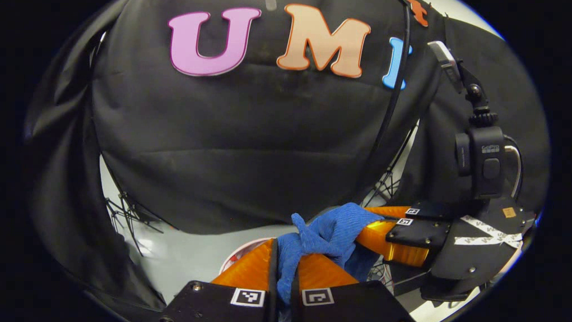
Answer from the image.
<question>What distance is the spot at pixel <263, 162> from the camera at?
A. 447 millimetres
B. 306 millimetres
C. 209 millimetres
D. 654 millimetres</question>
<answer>D</answer>
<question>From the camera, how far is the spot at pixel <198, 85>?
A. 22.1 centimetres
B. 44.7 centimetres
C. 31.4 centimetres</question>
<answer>B</answer>
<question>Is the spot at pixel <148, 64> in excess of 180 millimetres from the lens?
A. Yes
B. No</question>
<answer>A</answer>
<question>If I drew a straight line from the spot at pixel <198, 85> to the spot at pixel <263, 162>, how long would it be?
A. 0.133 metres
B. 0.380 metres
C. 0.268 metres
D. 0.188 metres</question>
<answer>B</answer>
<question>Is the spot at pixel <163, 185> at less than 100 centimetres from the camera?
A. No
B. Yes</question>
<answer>B</answer>
